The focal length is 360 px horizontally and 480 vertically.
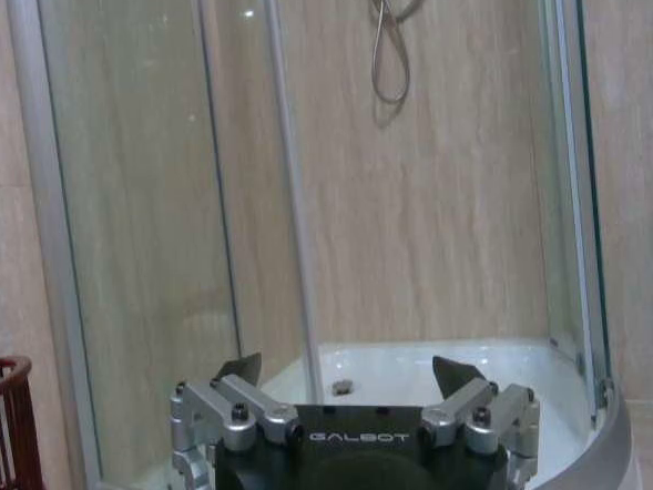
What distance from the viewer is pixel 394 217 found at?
1226mm

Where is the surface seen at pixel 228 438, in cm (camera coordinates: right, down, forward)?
(-3.8, 5.7, 14.1)

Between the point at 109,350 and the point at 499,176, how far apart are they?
1.048 meters

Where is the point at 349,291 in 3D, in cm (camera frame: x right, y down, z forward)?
(8.4, 12.5, 131.2)

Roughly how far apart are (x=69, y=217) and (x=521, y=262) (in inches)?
43.95

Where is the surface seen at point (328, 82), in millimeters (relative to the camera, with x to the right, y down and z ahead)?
(8, -437, 1302)

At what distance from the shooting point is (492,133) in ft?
3.558

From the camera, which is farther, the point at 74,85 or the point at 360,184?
the point at 360,184

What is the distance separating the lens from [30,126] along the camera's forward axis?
0.621 m

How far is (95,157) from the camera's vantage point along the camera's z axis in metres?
0.628

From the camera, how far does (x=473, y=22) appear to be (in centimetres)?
109.3

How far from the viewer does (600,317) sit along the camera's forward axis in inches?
26.11

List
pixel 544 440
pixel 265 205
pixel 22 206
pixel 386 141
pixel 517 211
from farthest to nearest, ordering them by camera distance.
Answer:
pixel 386 141 > pixel 517 211 > pixel 544 440 > pixel 22 206 > pixel 265 205

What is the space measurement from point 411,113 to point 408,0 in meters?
0.273

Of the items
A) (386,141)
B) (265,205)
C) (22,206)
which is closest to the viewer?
(265,205)

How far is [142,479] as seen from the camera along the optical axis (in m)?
0.645

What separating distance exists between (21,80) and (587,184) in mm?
1004

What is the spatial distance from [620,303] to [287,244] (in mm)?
985

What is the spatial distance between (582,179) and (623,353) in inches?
21.99

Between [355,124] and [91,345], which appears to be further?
[355,124]

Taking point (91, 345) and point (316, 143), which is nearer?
point (91, 345)

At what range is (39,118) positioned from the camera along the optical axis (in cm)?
62.4

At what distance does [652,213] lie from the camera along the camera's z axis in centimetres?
93.0
